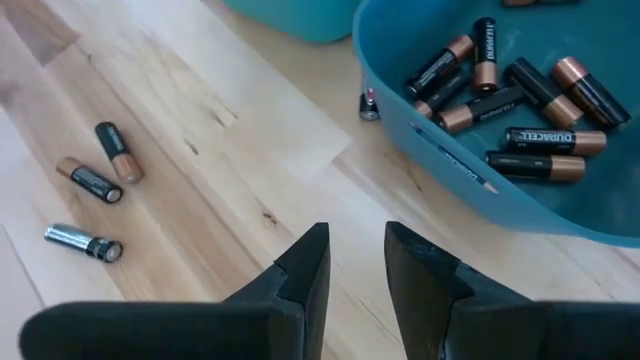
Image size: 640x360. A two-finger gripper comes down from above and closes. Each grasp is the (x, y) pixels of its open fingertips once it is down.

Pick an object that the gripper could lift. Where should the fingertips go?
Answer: [[77, 267], [100, 216]]

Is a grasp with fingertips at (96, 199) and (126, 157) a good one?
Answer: No

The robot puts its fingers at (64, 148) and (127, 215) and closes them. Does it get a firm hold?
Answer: Yes

